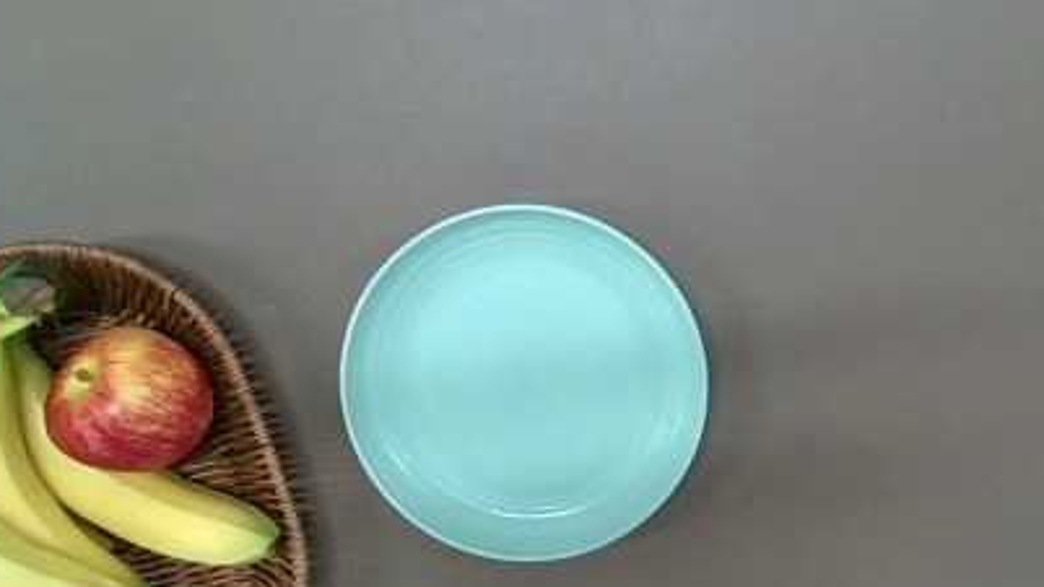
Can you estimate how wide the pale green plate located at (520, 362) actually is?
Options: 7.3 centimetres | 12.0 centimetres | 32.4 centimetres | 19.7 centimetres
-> 19.7 centimetres
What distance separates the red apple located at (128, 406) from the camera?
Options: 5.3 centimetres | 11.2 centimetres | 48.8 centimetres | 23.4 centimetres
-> 48.8 centimetres
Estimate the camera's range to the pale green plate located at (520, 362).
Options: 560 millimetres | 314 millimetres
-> 560 millimetres
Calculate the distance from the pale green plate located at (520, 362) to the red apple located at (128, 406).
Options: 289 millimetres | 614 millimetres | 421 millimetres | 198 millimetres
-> 198 millimetres
